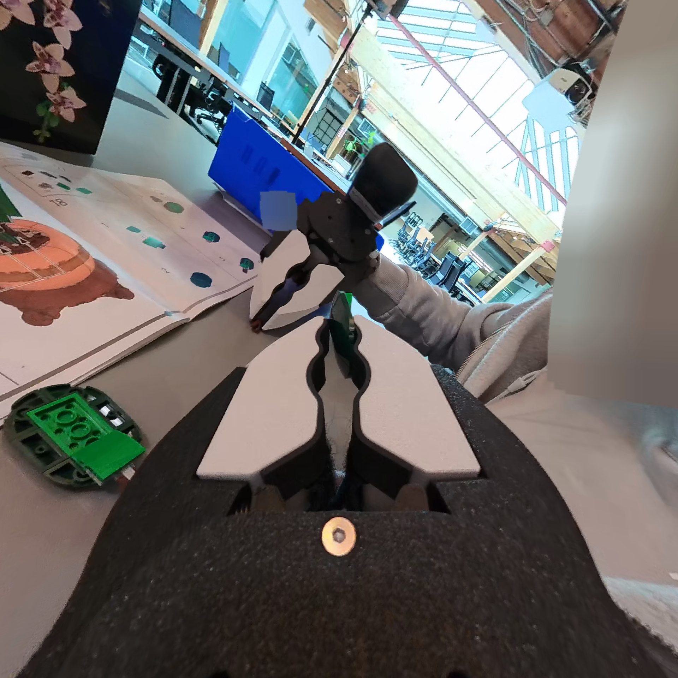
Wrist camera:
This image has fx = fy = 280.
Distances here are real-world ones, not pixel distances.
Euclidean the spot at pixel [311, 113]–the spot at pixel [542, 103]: 232 centimeters
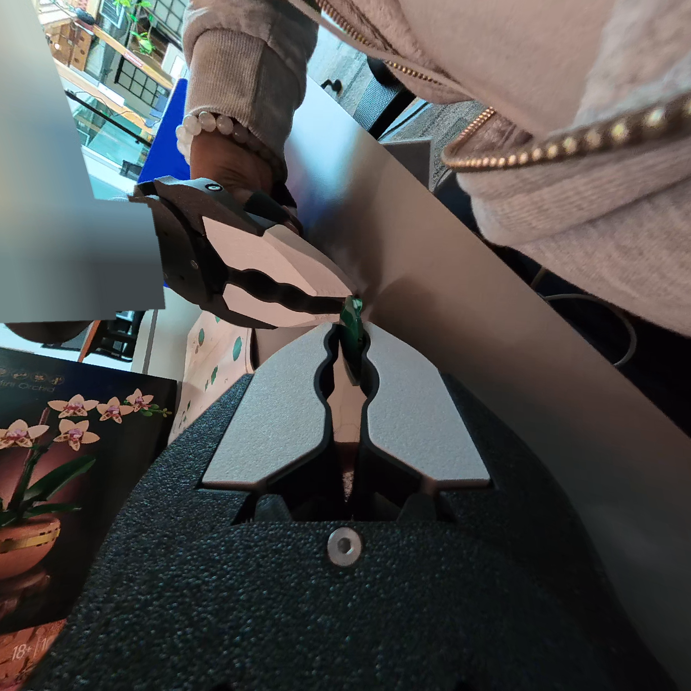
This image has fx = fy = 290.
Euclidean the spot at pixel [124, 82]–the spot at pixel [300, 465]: 732 centimeters
